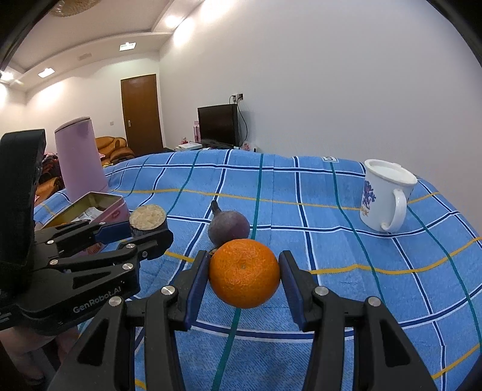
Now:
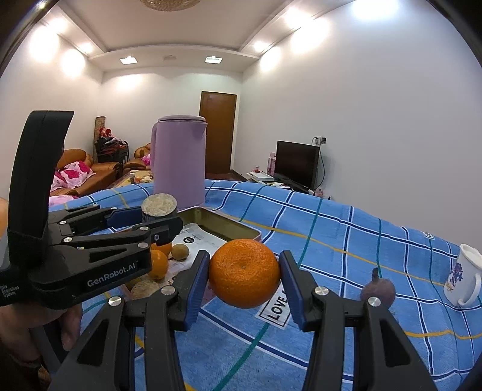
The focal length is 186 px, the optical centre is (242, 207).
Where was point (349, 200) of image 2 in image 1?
[276, 147]
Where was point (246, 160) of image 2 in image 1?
[175, 134]
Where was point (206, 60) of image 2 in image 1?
[121, 48]
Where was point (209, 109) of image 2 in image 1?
[131, 94]
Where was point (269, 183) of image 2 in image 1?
[197, 151]
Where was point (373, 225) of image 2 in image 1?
[252, 162]
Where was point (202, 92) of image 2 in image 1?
[122, 81]
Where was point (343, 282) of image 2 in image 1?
[204, 223]
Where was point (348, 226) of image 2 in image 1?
[224, 169]
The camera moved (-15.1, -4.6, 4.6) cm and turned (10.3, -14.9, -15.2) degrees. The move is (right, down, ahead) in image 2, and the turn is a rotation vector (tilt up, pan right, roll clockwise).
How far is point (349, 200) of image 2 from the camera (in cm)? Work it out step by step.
Same point in image 1: (276, 147)
Lens distortion: too large to triangulate
Estimated depth ≈ 144.9 cm
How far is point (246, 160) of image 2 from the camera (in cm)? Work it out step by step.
Same point in image 1: (175, 134)
Lens distortion: too large to triangulate
Estimated depth ≈ 372.9 cm
